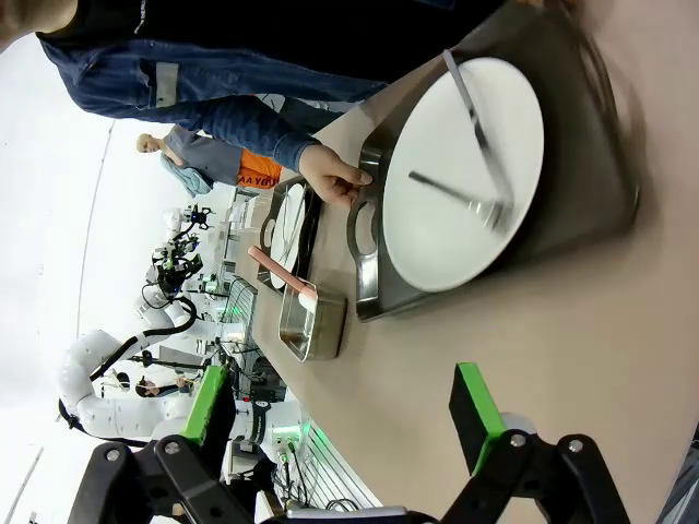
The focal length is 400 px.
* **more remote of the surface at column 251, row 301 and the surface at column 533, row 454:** The surface at column 251, row 301
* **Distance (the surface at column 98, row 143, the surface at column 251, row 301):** 2.920 metres
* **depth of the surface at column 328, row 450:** 0.924 metres
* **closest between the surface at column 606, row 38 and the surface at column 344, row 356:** The surface at column 606, row 38
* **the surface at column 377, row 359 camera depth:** 0.517 metres
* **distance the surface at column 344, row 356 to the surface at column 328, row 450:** 0.454 metres
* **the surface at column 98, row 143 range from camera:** 3.510 metres
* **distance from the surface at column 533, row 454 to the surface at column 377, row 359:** 0.428 metres
